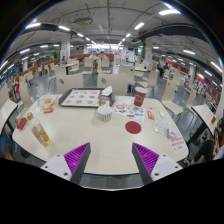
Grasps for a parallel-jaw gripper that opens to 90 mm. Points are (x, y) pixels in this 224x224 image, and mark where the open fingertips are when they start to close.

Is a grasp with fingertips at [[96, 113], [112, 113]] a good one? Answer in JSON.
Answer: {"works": true}

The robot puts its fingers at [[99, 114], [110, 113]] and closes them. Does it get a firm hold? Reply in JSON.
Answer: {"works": false, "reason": "too_narrow"}

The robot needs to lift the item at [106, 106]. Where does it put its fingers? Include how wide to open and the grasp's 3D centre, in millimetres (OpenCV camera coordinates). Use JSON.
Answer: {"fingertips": [[96, 114], [112, 114]], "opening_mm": 90, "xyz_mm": [-43, 17, 491]}

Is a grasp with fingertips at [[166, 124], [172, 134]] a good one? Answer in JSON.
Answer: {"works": false, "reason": "finger_hits_object"}

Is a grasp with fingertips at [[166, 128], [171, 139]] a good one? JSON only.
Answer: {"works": true}

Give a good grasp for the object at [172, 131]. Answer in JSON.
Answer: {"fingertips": [[165, 132], [176, 135]]}

